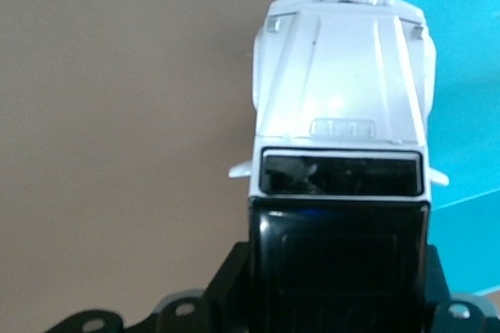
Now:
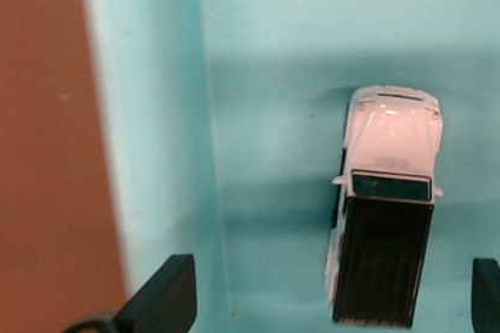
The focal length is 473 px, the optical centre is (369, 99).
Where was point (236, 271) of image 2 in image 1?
hidden
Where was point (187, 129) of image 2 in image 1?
hidden
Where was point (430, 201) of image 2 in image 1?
moved
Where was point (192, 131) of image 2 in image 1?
hidden
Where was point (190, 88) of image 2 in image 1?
hidden
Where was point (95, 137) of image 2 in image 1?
hidden
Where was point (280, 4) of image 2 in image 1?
out of view
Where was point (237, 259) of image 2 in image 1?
hidden
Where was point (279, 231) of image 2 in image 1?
hidden
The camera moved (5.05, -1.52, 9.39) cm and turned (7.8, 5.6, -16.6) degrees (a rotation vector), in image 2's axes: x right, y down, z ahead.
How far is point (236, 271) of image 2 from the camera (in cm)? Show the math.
Same point in image 1: hidden, so can't triangulate
Depth by eye ≈ 28.9 cm
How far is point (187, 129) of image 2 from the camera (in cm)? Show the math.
Same point in image 1: hidden, so can't triangulate
Depth by eye ≈ 23.2 cm
